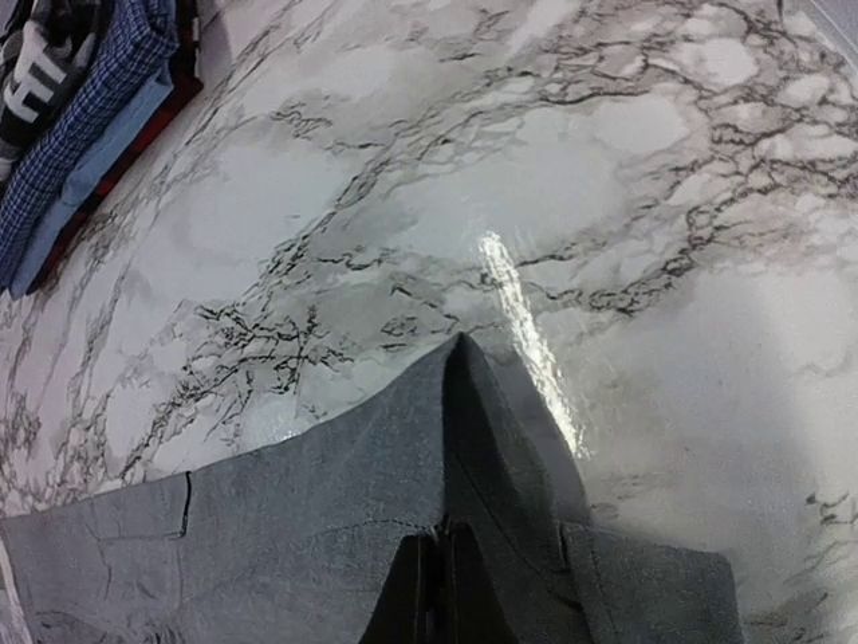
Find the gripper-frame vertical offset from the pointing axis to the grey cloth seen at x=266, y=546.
down 7.5cm
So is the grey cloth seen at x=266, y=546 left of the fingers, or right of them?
left
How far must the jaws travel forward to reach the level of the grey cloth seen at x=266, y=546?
5.2cm
